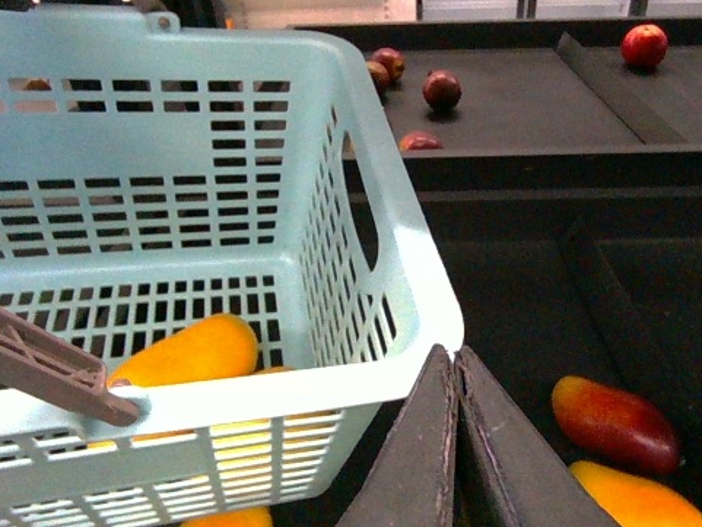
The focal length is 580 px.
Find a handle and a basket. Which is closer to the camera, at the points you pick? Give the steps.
Handle: at (47, 367), depth ≈ 16.8 cm
Basket: at (132, 200), depth ≈ 43.5 cm
Compare the depths: 16.8 < 43.5
Closer: handle
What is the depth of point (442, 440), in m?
0.076
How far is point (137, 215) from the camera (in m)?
0.448
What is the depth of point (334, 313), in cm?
37.3
